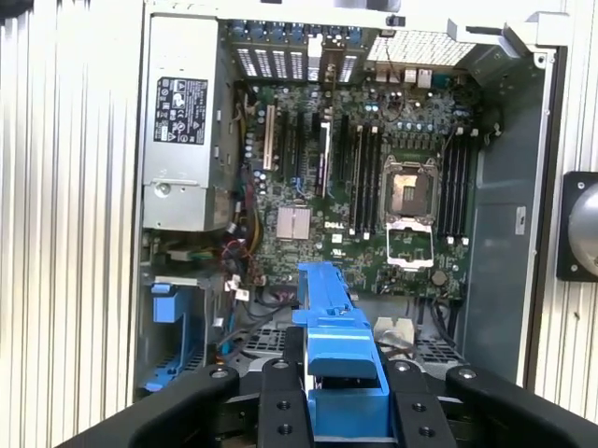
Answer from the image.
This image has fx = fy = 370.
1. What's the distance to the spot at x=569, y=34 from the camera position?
0.358 metres
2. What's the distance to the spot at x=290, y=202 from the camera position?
0.518 metres
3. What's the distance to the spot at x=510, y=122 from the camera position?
0.436 metres
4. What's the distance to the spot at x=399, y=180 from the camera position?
0.515 metres
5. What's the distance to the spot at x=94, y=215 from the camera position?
0.551 metres
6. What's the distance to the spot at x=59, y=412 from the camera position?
0.559 metres
